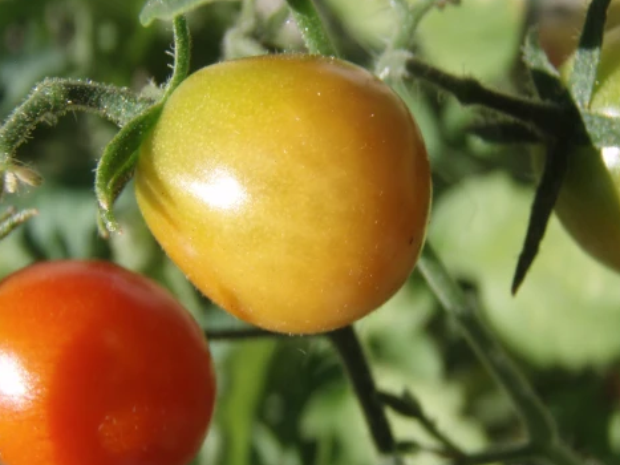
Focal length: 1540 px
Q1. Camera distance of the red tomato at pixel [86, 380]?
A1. 157 millimetres.

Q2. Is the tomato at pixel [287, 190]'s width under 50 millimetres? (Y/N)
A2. Y.

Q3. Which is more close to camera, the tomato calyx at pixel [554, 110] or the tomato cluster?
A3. The tomato cluster.

